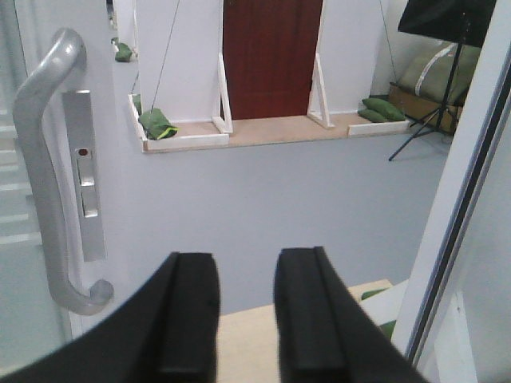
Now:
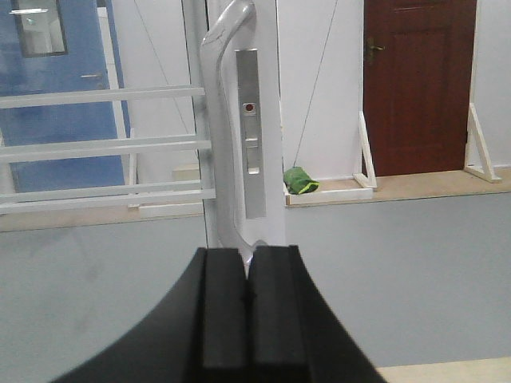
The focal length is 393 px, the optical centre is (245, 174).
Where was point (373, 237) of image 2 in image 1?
[226, 184]
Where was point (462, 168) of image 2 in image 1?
[305, 114]
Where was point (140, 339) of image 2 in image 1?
on the gripper
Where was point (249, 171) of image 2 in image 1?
[86, 215]
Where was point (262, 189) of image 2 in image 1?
[101, 231]
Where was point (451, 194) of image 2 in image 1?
[295, 139]
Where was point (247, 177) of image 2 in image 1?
[84, 222]
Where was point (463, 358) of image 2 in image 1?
hidden
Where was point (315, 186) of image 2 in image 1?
[174, 131]
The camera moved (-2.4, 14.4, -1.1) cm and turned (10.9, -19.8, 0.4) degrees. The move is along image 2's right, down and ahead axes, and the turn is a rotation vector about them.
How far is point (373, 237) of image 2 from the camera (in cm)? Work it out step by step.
Match in image 1: (226, 184)
Lens distortion: small
Corrected for the turn = (226, 184) rotated by (-10.9, 19.8, -0.4) degrees = (367, 263)
Shift in y = 263 - 237 = 26 px
Pixels from centre = 263 - 174 = 89 px
Depth = (focal length * move down - pixels from centre * move ahead) / shift = (393 * 14.4 - 89 * (-1.1)) / 26 = (5659.2 - (-97.9)) / 26 = 5757.1 / 26 = 221.4 cm
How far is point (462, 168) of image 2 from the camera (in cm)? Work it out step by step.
Match in image 1: (305, 114)
Lens distortion: small
Corrected for the turn = (305, 114) rotated by (-10.9, 19.8, -0.4) degrees = (457, 186)
Shift in y = 186 - 168 = 18 px
Pixels from centre = 186 - 174 = 12 px
Depth = (focal length * move down - pixels from centre * move ahead) / shift = (393 * 14.4 - 12 * (-1.1)) / 18 = (5659.2 - (-13.2)) / 18 = 5672.4 / 18 = 315.1 cm
